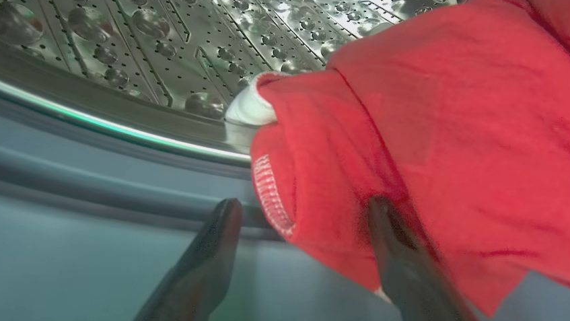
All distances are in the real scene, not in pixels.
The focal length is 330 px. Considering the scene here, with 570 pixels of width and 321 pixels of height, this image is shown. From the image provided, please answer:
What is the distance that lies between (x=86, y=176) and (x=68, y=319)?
0.154ft

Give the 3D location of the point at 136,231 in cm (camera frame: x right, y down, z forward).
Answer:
(-5.3, 2.5, 12.1)

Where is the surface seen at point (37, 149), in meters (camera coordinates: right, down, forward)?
(-0.084, -0.004, 0.115)

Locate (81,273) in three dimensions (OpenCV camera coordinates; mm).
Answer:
(-63, 35, 106)

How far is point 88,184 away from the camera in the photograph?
12.0 centimetres

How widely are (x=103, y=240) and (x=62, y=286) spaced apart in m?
0.017

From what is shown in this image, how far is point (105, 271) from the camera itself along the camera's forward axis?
0.359 feet

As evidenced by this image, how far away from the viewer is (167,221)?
130mm

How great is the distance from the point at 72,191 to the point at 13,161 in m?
0.020

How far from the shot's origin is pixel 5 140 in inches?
4.32

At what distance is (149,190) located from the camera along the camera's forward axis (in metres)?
0.129

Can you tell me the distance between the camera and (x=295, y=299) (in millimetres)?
122

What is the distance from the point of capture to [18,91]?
11.8 centimetres

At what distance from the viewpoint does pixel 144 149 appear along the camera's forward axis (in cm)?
13.7

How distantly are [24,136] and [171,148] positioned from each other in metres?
0.049

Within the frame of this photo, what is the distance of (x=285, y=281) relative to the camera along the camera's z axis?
0.409ft
